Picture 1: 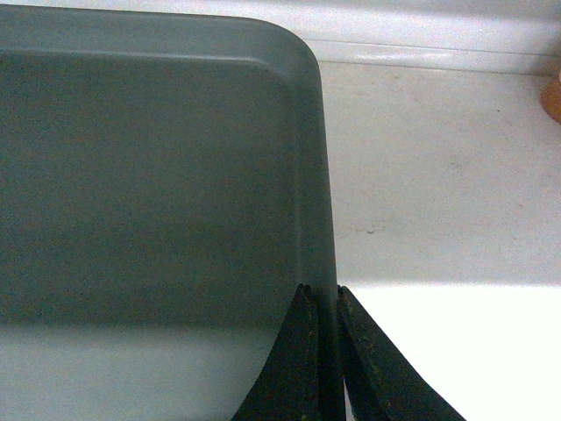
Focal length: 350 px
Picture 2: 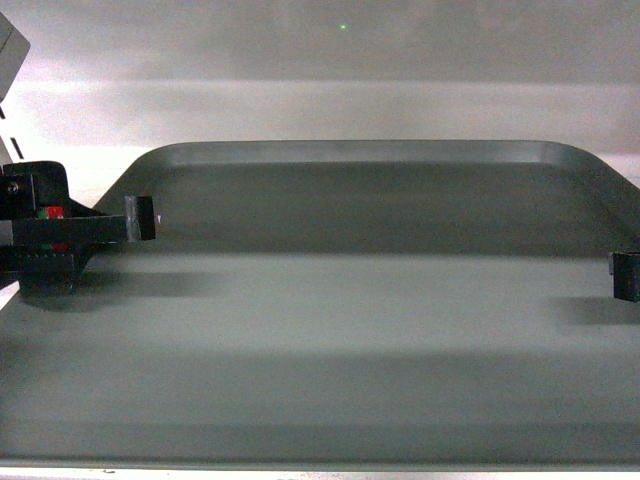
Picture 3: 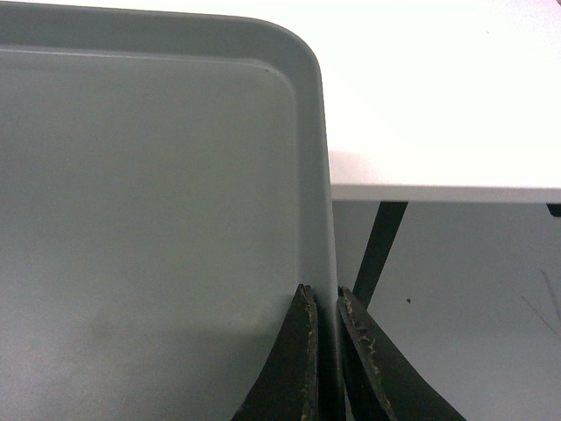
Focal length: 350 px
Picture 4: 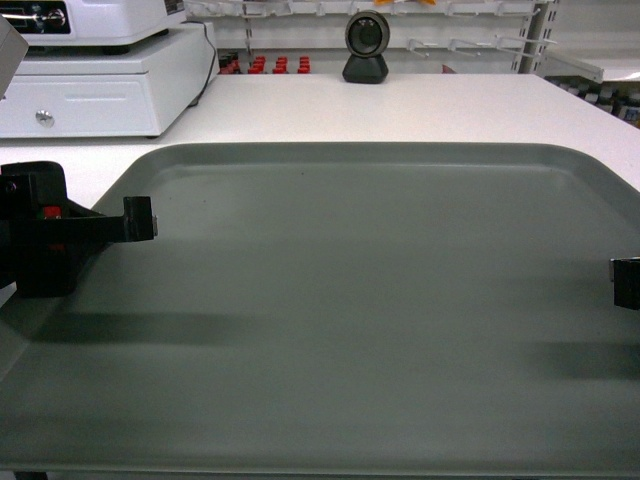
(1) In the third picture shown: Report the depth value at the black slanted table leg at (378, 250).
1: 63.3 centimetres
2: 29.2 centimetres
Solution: 1
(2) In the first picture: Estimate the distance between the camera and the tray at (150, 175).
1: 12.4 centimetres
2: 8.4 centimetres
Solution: 1
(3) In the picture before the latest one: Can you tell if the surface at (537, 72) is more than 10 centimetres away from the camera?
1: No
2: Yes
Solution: 2
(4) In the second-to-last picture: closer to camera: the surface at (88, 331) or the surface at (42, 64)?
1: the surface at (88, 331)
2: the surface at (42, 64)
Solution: 1
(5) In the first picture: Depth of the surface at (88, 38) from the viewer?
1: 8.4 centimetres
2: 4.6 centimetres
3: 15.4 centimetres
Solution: 3
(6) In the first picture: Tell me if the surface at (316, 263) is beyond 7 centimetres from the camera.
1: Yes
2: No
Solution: 1
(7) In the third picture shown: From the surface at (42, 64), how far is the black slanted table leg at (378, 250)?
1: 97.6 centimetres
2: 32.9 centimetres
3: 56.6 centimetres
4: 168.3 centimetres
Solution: 3
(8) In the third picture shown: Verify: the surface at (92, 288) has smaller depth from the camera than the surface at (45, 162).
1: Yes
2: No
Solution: 1
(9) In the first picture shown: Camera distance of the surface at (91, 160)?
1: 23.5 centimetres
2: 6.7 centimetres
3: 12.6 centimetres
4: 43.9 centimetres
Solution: 3
